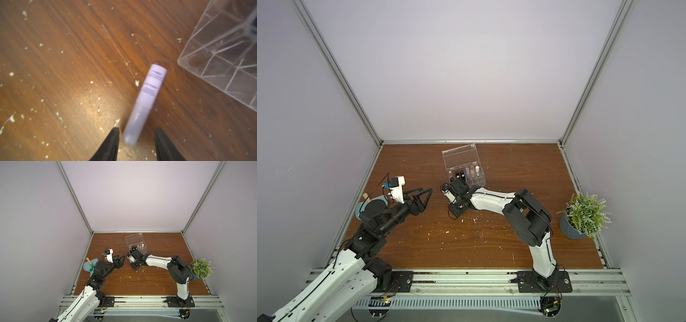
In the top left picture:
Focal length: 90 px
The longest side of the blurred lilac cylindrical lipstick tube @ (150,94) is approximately 10 cm.
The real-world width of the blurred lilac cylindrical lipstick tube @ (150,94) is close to 2 cm.
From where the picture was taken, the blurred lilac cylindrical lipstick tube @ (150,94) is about 10 cm away.
